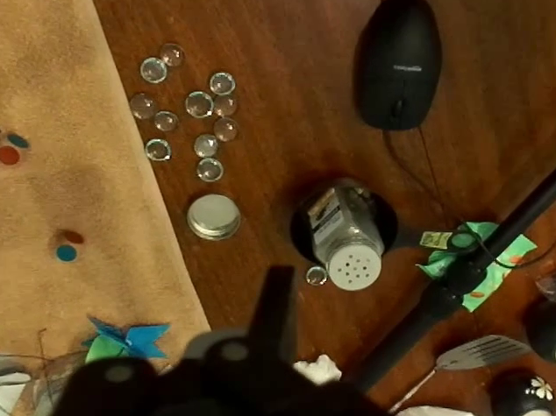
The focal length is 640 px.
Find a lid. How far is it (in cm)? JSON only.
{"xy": [213, 217], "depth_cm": 55.0}
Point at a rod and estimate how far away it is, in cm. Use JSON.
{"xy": [524, 212], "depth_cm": 55.9}
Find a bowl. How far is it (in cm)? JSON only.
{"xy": [302, 232], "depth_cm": 54.3}
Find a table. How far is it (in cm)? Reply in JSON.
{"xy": [280, 17], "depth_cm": 48.4}
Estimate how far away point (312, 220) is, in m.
0.53
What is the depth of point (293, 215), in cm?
52.7
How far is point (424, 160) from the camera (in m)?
0.56
